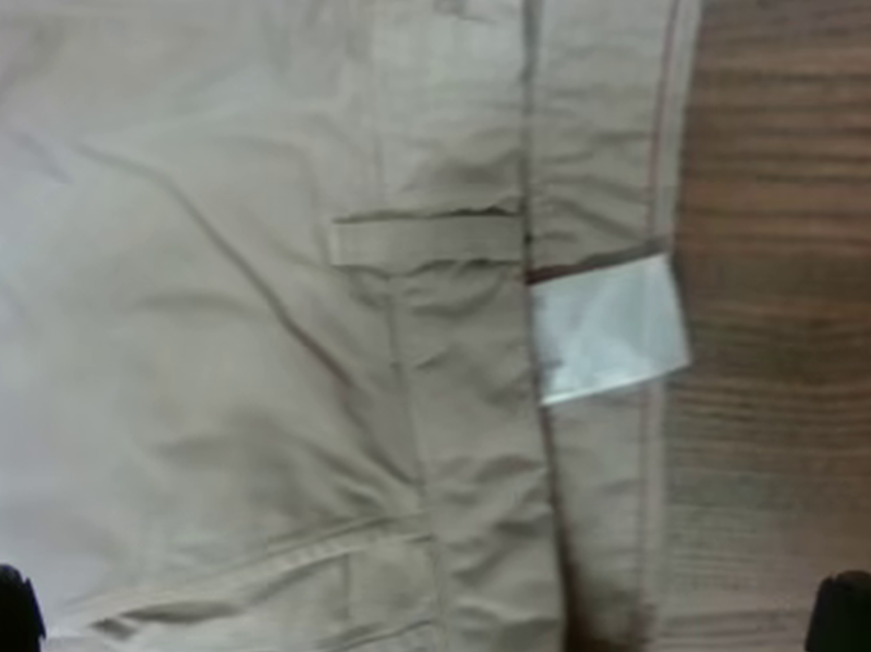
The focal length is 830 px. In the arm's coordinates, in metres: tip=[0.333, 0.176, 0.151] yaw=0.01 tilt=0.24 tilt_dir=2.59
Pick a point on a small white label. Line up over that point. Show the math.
Small white label: pixel (609, 324)
Spot straight below the gripper: (535, 271)
Offset right in the picture ~ 0.023 m
Offset up in the picture ~ -0.014 m
Picture right, in the arm's axes = (cos(yaw), sin(yaw)) = (cos(0.01), sin(0.01)) = (1.000, 0.010)
Picture up, in the arm's axes = (-sin(yaw), cos(yaw)) = (-0.010, 1.000)
Move = offset right * picture right + offset up * picture up = 0.023 * (1.000, 0.010) + (-0.014) * (-0.010, 1.000) = (0.023, -0.014) m
New position = tip + move = (0.333, 0.176) + (0.023, -0.014) = (0.356, 0.162) m
Distance to move = sqrt(0.023**2 + (-0.014)**2) = 0.027 m
Lined up before moving (within 0.02 m)? 0.027 >= 0.02, so no
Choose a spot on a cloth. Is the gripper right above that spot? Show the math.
Cloth: pixel (128, 146)
Spot straight below the gripper: (535, 271)
Offset right in the picture ~ -0.130 m
Offset up in the picture ~ 0.033 m
Picture right, in the arm's axes = (cos(yaw), sin(yaw)) = (cos(0.01), sin(0.01)) = (1.000, 0.010)
Picture up, in the arm's axes = (-sin(yaw), cos(yaw)) = (-0.010, 1.000)
Move = offset right * picture right + offset up * picture up = -0.130 * (1.000, 0.010) + 0.033 * (-0.010, 1.000) = (-0.130, 0.032) m
New position = tip + move = (0.333, 0.176) + (-0.130, 0.032) = (0.203, 0.208) m
Distance to move = sqrt((-0.130)**2 + 0.032**2) = 0.134 m
Lined up (within 0.02 m)? 0.134 >= 0.02, so no
